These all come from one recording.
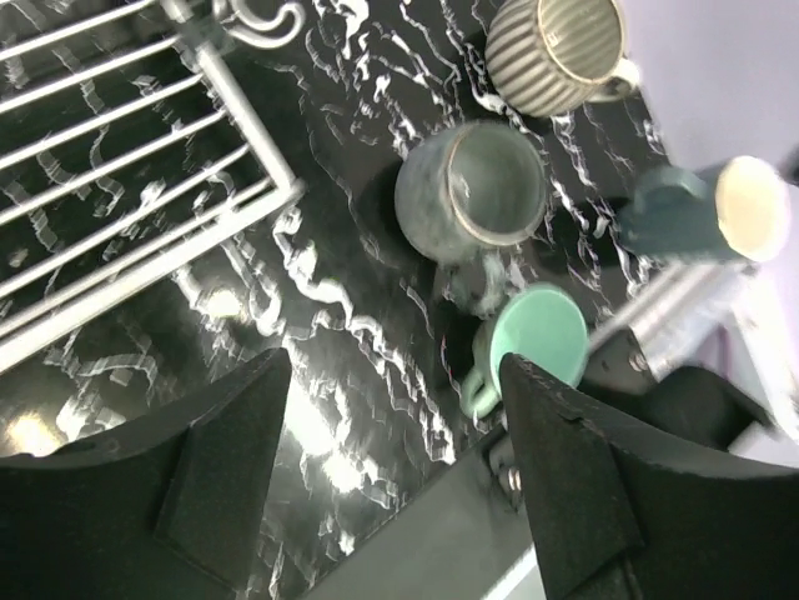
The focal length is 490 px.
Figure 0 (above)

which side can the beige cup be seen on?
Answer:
Right.
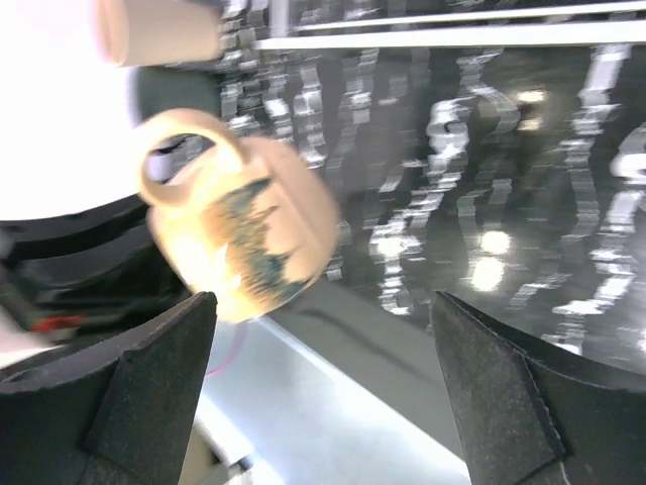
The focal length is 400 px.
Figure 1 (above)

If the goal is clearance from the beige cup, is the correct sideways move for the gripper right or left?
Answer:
Right.
